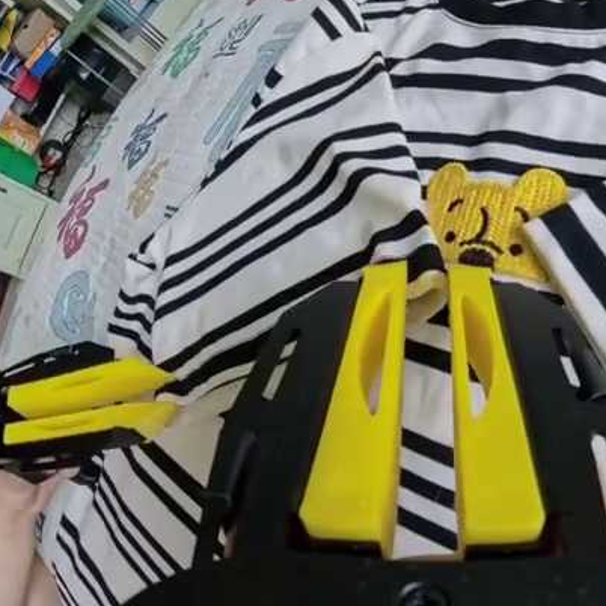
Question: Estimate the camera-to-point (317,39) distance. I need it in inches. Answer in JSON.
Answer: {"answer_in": 13.7}

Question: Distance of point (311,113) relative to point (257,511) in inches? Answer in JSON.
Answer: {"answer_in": 12.9}

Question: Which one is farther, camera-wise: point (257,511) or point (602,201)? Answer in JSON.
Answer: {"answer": "point (602,201)"}

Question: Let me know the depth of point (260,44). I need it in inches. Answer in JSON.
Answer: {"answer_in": 19.4}

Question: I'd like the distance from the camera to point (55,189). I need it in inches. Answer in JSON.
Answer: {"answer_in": 109.5}

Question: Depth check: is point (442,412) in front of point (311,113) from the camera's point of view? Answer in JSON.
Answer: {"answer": true}

